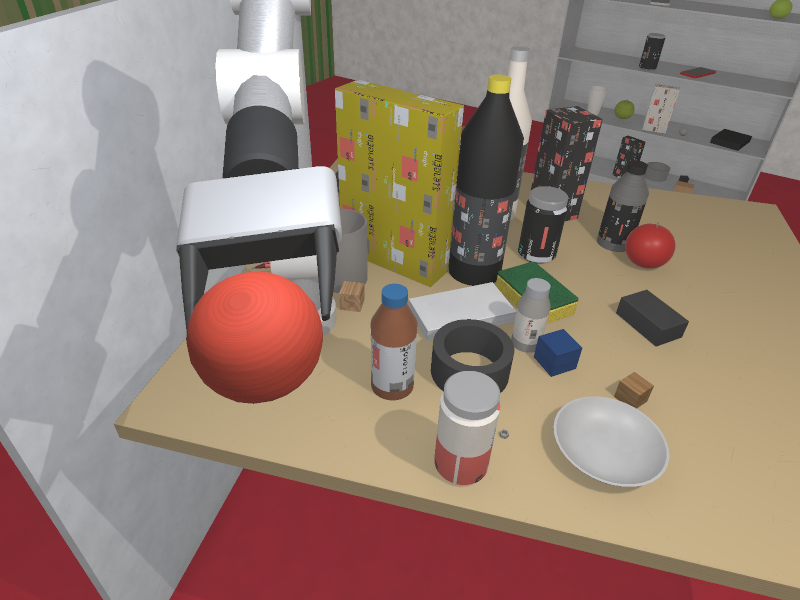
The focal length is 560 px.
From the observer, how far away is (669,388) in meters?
0.728

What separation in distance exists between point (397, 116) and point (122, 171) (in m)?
0.431

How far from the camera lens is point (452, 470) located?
1.928ft

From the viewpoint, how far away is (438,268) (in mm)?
887

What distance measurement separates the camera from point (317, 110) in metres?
3.671

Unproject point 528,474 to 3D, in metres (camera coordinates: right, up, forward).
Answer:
(0.143, -0.194, 0.618)

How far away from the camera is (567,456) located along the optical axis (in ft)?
2.003

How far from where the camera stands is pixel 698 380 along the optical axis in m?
0.741

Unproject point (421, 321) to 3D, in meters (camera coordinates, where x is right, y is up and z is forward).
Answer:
(0.031, -0.031, 0.794)

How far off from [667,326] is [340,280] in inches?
18.73

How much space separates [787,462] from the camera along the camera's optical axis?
2.101 ft

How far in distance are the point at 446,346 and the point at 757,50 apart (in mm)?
2116

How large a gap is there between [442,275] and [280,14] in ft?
1.629

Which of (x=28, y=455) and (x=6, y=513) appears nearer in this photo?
(x=28, y=455)

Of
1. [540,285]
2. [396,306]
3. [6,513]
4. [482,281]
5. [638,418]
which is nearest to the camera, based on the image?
[396,306]

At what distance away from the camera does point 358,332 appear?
799 millimetres

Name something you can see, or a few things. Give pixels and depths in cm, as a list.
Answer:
- cube (633, 390): 68.3 cm
- bottle (485, 187): 79.0 cm

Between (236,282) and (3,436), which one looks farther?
(3,436)
